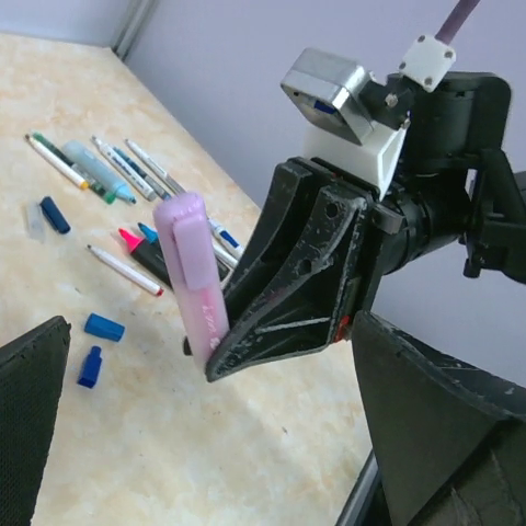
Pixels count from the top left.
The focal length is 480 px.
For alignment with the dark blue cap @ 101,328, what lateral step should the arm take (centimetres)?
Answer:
left: 9 centimetres
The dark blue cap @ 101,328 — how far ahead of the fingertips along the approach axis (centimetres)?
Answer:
13 centimetres
